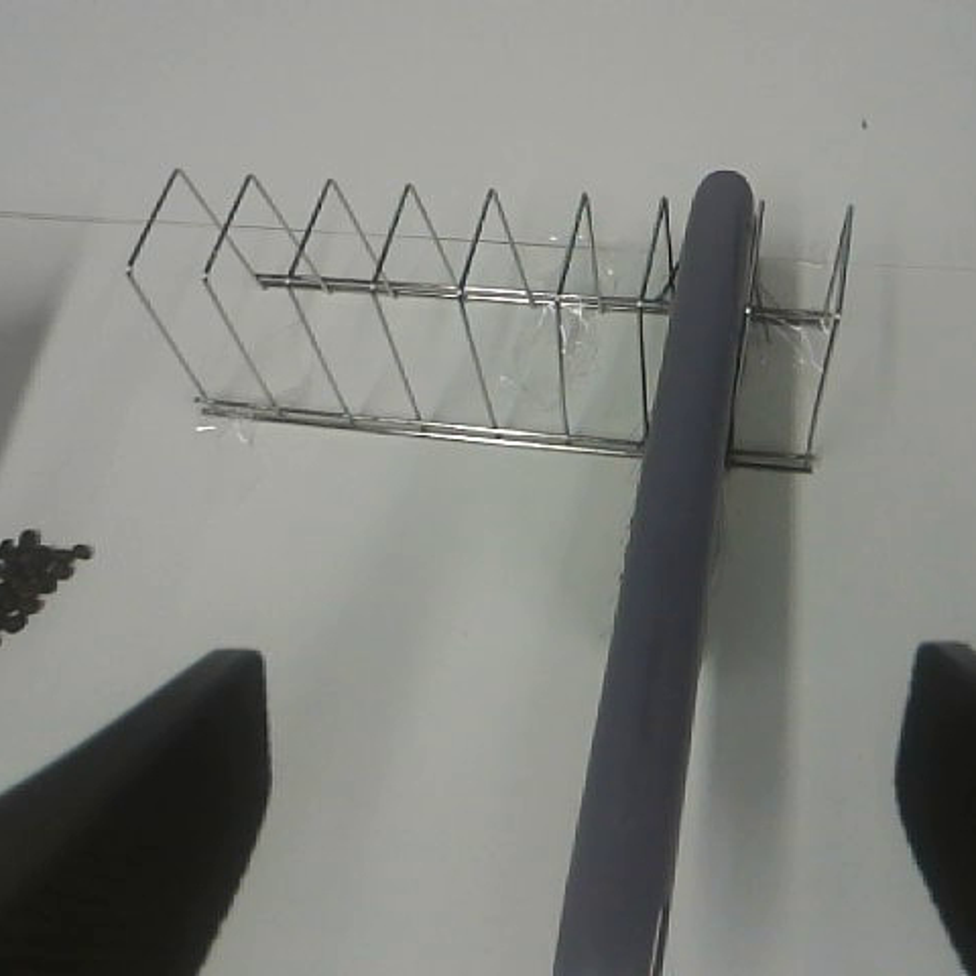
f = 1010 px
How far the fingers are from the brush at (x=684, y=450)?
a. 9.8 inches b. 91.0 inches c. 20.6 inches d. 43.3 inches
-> a.
